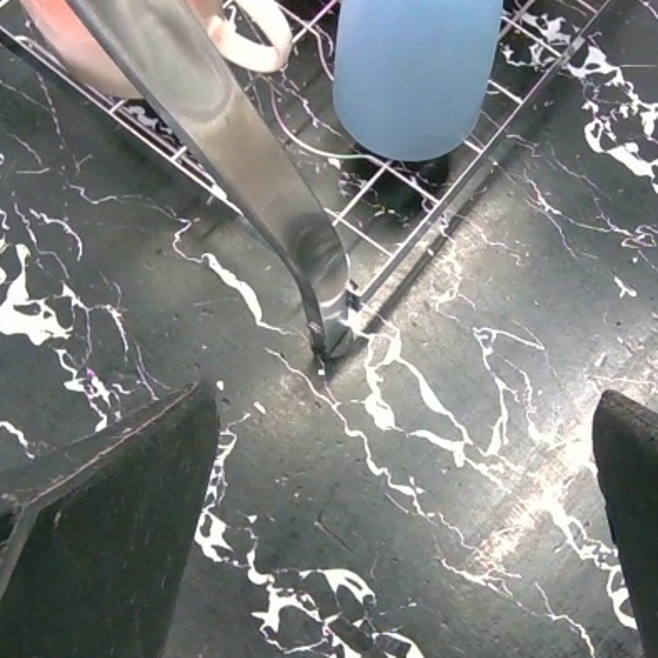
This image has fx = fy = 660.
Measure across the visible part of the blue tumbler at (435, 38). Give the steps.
Actual size ≈ 6.6 cm
Opposite edges: (339, 30), (495, 44)
Size in pixels = √((495 - 339)² + (44 - 30)²) = 157 px
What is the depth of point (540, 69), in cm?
41.0
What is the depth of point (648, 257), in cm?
38.9
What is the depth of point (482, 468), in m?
0.35
